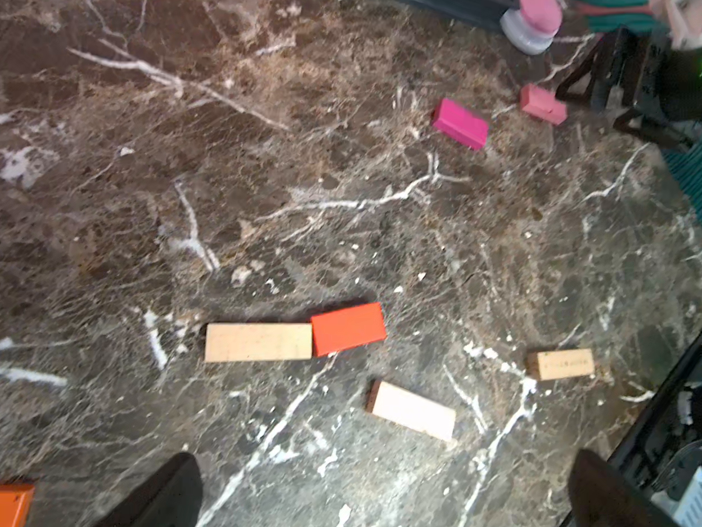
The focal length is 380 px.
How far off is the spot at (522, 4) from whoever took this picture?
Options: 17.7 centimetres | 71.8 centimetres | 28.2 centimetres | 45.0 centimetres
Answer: 45.0 centimetres
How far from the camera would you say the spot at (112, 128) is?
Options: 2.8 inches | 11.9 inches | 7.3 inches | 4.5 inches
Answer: 11.9 inches
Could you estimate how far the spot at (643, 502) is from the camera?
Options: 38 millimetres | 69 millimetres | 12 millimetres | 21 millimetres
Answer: 69 millimetres
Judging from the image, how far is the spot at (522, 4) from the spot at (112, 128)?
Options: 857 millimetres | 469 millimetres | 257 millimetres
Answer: 469 millimetres
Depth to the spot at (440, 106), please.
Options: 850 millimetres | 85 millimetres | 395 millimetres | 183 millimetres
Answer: 395 millimetres
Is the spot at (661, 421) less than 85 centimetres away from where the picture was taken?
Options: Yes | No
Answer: Yes
